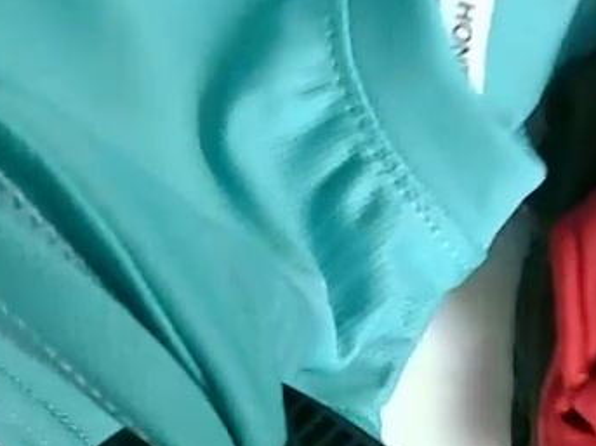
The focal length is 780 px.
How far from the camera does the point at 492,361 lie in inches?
7.77

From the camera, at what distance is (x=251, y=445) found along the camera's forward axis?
0.12m

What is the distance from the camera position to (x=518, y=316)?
19.1 cm

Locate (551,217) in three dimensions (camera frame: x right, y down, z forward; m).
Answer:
(0.056, -0.001, 0.174)

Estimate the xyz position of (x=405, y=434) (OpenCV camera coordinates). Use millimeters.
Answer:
(27, 54, 196)

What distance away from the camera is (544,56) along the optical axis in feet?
0.54

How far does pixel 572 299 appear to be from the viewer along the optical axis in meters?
0.14

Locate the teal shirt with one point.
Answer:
(164, 99)

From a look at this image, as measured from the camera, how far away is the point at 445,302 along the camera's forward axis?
194 millimetres

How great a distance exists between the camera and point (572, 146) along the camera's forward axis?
0.17 metres

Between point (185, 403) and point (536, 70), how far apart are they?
0.10m

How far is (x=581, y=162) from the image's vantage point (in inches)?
6.56
